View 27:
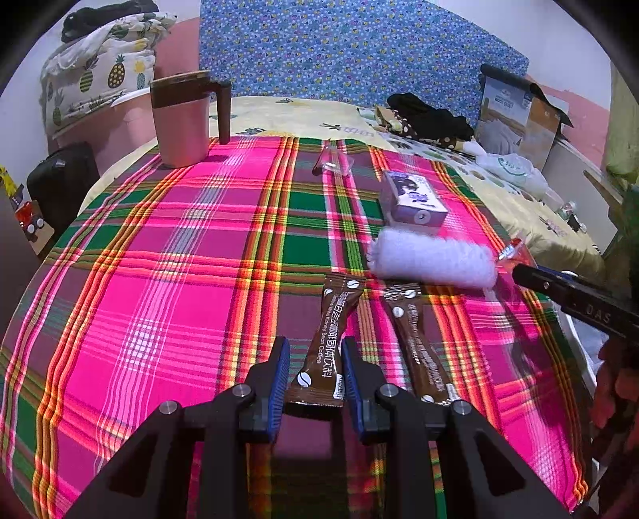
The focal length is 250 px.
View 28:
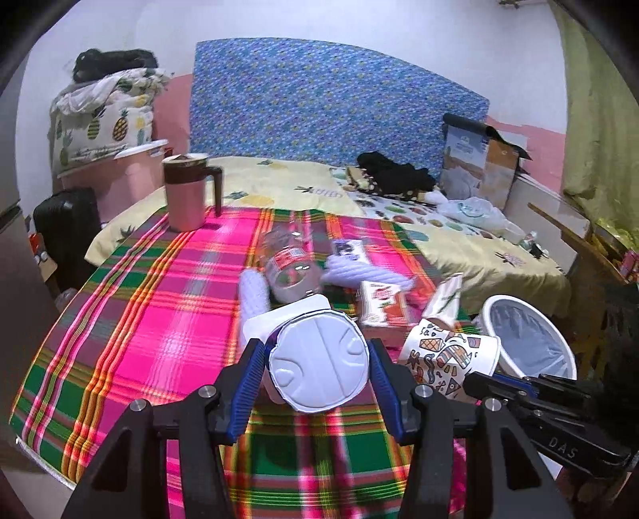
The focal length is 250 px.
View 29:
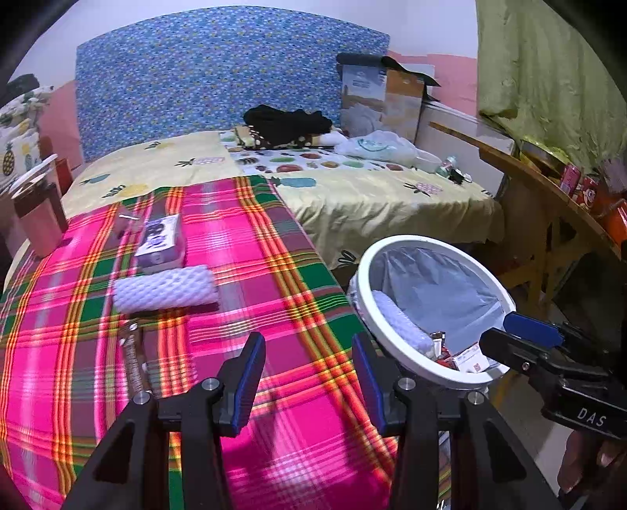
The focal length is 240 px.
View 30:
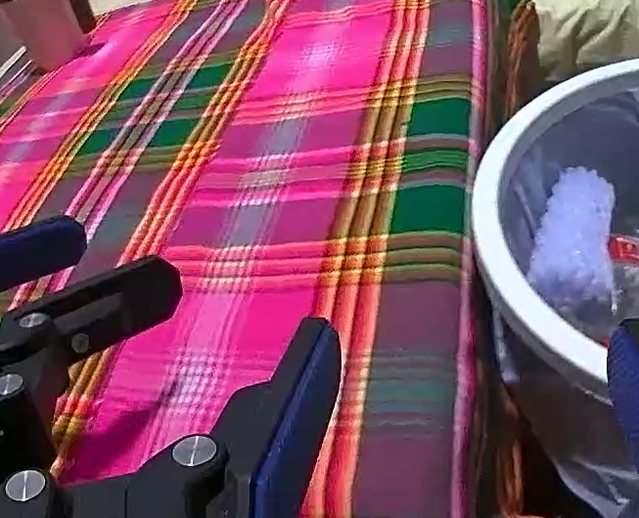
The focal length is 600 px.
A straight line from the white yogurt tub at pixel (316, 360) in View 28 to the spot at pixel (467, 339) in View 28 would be 13.6 cm long.
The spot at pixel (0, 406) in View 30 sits 10.3 cm from the camera.
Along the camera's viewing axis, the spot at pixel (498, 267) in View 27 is 21.4 cm out.
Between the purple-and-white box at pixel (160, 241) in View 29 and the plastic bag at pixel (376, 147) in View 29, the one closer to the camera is the purple-and-white box.
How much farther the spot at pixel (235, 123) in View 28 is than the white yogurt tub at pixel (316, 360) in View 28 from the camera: 108.5 cm.
